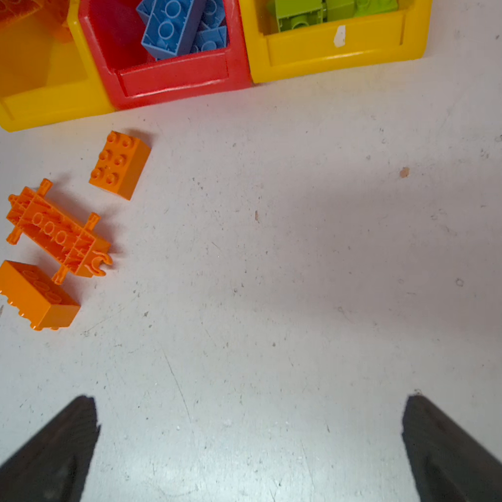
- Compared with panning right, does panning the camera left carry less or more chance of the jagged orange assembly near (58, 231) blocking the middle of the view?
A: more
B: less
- A
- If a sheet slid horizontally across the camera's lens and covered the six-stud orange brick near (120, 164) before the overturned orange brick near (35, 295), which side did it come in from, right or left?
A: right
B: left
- A
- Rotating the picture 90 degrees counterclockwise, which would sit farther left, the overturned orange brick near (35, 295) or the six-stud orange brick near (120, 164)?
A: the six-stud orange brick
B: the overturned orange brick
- A
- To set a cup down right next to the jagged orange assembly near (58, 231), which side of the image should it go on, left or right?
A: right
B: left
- B
